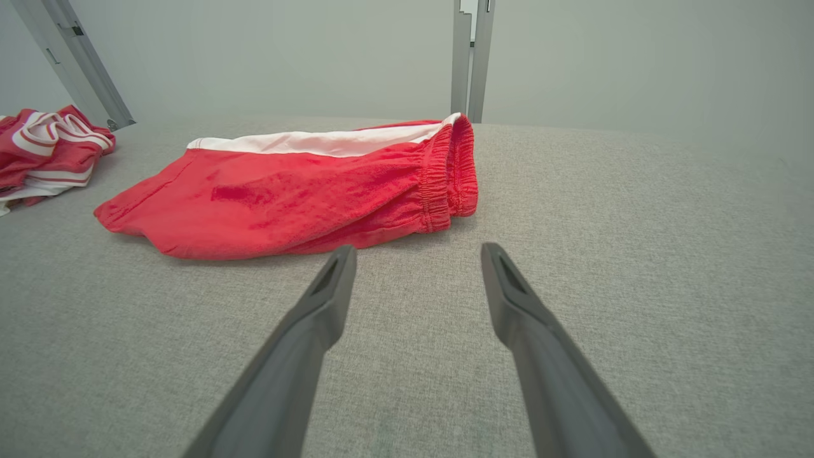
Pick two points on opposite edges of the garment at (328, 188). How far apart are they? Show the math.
Actual span ≈ 33.0 cm
Edges: (94, 211), (475, 174)
Apparent span = √((475 − 94)² + (211 − 174)²) = 383 px
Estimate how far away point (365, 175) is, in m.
0.222
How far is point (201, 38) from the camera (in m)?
0.744
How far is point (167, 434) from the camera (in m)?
0.170
